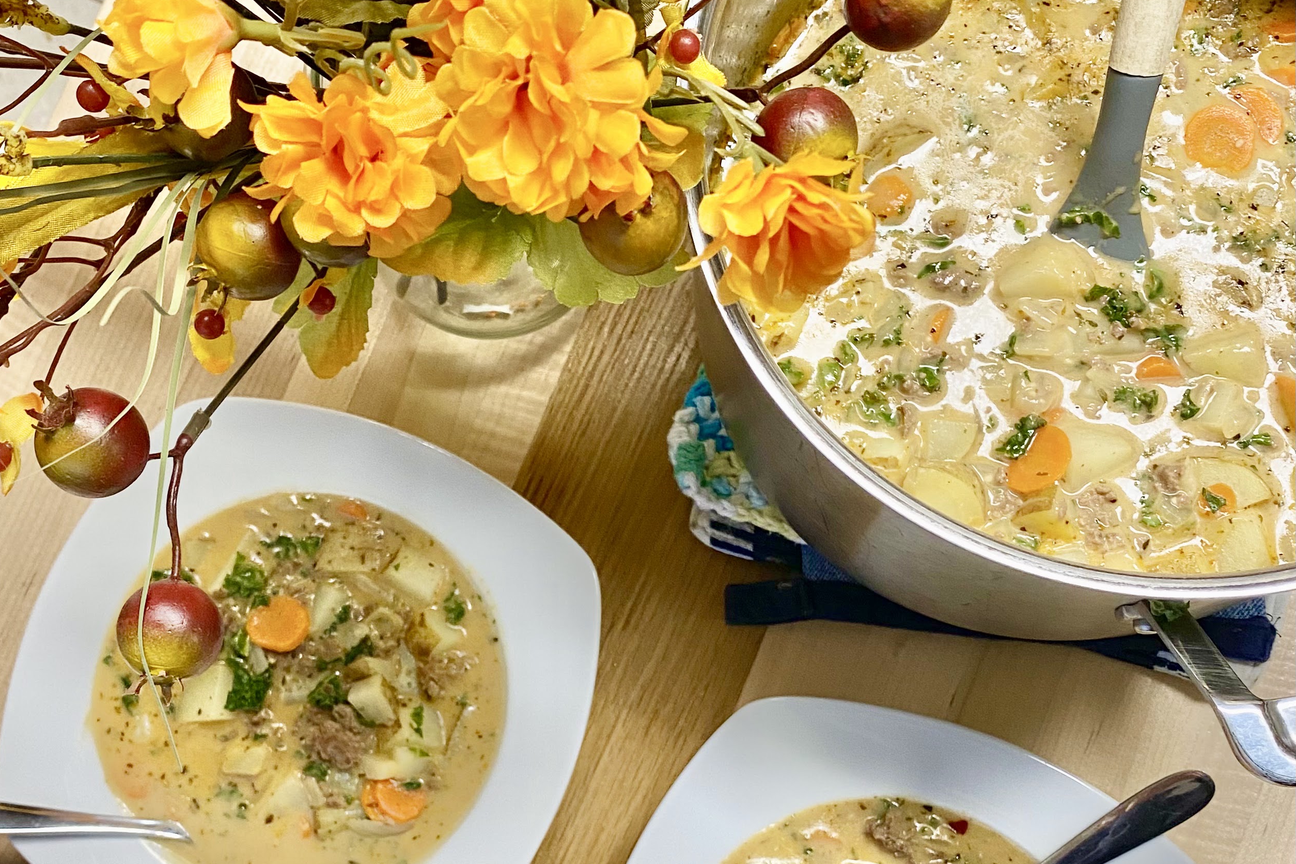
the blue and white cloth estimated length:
21.3 cm.
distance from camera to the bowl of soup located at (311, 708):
74.8 cm.
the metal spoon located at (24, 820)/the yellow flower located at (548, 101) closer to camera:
The yellow flower.
